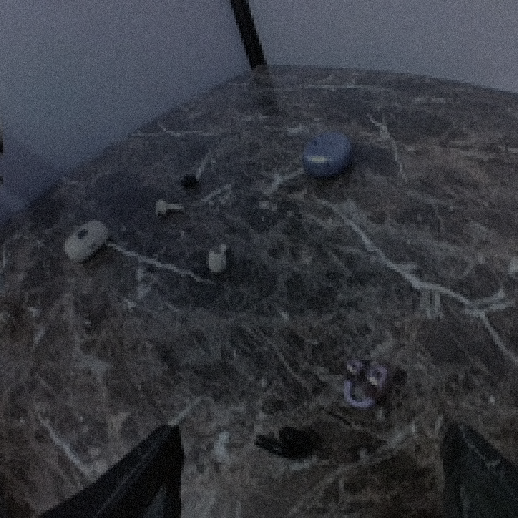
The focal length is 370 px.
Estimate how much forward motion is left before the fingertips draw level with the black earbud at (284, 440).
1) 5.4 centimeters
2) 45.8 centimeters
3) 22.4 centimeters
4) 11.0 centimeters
1) 5.4 centimeters
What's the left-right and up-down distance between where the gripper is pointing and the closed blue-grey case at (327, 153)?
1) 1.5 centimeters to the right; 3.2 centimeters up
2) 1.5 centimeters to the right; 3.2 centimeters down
1) 1.5 centimeters to the right; 3.2 centimeters up
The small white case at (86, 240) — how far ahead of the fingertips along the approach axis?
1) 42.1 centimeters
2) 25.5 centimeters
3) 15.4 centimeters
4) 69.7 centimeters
2) 25.5 centimeters
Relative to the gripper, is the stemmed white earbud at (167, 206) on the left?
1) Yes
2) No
1) Yes
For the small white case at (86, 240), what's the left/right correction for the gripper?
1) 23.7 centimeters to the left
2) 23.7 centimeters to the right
1) 23.7 centimeters to the left
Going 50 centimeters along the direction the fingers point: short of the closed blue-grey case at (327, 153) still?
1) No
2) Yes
1) No
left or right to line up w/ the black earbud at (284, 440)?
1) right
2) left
2) left
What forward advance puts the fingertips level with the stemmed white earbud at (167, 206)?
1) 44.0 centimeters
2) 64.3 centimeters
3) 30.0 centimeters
3) 30.0 centimeters
